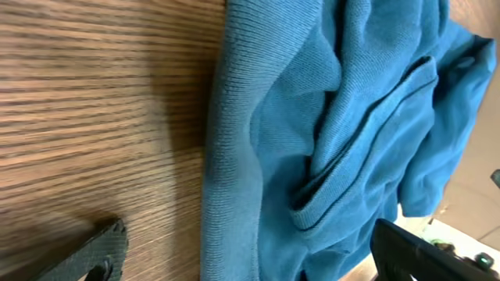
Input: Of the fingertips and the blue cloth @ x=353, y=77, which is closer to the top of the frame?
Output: the blue cloth @ x=353, y=77
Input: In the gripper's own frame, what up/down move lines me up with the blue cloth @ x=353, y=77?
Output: 0.046 m up
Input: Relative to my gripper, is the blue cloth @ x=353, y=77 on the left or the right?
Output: right
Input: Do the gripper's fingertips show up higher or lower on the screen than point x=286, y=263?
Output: higher
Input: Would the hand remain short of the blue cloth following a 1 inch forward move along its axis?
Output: yep
